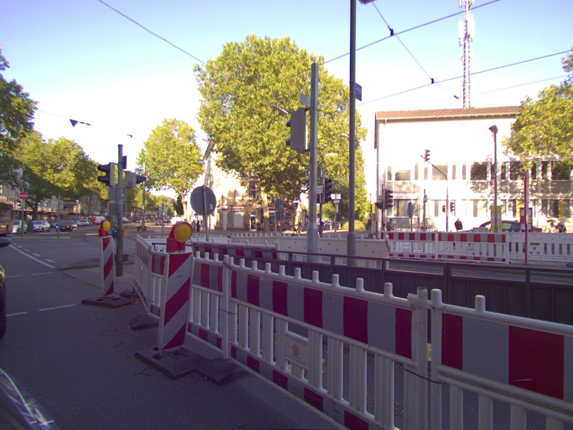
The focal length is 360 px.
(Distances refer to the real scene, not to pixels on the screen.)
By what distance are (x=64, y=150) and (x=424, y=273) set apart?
73.3 meters

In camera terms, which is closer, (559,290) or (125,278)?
(559,290)

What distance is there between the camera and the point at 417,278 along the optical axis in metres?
9.44

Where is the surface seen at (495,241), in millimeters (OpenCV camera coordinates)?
(6381, 791, 10642)

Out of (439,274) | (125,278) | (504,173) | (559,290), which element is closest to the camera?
(559,290)

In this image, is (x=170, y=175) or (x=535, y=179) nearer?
(x=535, y=179)

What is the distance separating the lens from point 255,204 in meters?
53.6

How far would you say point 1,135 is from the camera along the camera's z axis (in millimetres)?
36728

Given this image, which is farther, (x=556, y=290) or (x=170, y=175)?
(x=170, y=175)

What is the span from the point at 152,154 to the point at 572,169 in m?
55.7

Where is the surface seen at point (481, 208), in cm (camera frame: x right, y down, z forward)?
(2006, -63, 3599)

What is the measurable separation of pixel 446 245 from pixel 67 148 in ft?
235

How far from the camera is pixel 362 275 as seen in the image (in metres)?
9.93

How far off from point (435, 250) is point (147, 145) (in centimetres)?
5759

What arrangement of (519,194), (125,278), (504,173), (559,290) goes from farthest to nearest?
(504,173) > (519,194) > (125,278) > (559,290)

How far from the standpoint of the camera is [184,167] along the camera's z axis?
2248 inches

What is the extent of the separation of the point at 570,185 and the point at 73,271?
4134 cm

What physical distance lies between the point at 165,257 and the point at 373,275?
257 inches

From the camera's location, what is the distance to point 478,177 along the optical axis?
38.3m

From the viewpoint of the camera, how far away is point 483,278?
30.4ft

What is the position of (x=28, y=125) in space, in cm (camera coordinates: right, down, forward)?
(-2514, -852, 3584)

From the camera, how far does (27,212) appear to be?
254 ft

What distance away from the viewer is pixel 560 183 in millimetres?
33959
